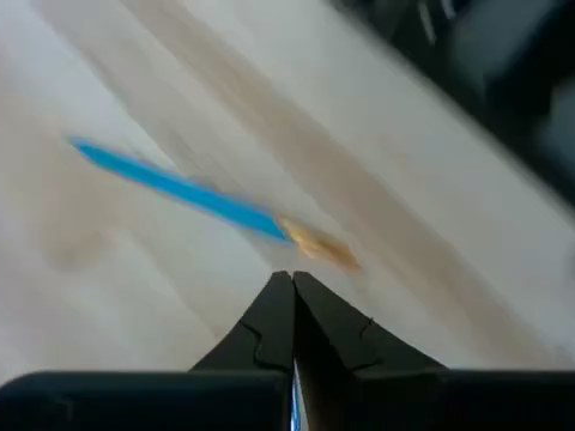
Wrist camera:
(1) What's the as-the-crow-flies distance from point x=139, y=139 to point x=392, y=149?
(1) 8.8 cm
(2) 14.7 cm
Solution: 2
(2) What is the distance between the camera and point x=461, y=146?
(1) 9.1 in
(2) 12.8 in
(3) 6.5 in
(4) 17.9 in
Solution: 1
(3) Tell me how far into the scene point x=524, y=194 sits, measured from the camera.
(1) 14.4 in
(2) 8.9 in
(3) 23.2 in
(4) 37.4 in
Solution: 2
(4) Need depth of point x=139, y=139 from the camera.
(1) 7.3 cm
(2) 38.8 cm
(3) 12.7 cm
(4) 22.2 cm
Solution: 4
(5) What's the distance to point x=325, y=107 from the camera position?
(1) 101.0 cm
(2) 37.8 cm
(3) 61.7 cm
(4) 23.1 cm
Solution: 4
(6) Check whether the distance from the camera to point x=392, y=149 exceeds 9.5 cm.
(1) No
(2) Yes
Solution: 2
